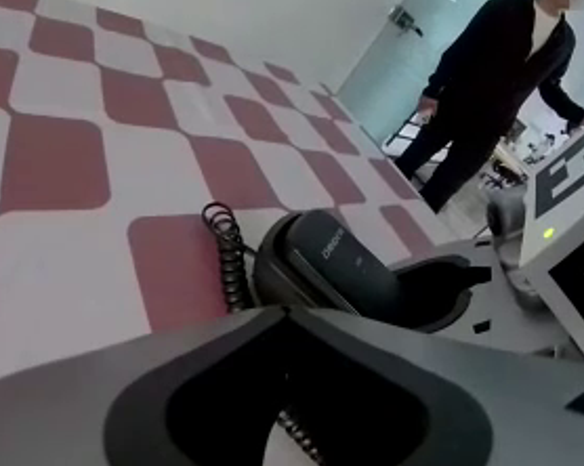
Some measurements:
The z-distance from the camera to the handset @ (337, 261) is 16.6 centimeters.
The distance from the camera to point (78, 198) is 16.5 centimeters.
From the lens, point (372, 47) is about 127.0 centimeters away.
